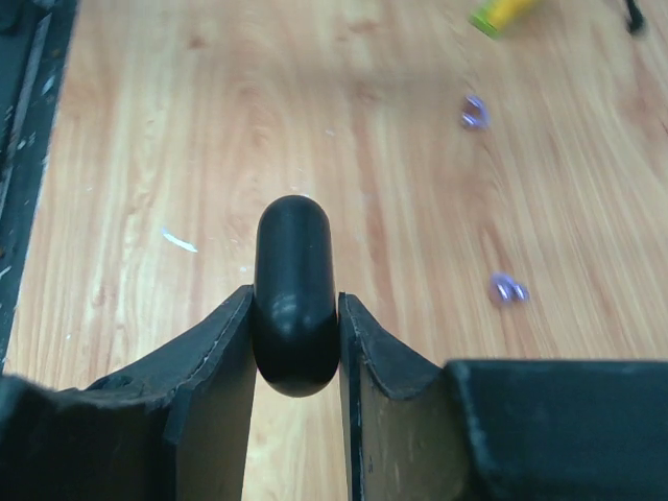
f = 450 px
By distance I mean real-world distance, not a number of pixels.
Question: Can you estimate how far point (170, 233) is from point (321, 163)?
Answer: roughly 13.7 cm

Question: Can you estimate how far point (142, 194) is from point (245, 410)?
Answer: roughly 27.3 cm

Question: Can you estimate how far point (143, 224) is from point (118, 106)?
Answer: roughly 12.1 cm

